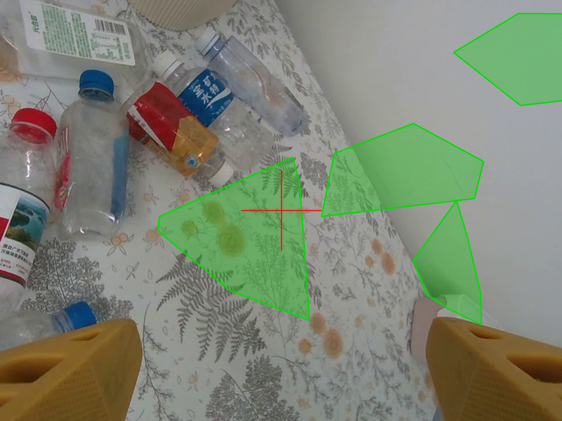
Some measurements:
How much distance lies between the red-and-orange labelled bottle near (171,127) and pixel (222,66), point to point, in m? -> 0.142
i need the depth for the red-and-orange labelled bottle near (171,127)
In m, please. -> 0.354
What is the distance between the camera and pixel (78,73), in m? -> 0.340
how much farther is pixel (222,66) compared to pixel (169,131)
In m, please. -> 0.093
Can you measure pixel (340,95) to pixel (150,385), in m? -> 0.574
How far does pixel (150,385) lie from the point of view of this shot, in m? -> 0.333
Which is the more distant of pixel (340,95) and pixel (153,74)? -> pixel (340,95)
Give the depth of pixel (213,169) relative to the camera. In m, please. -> 0.393
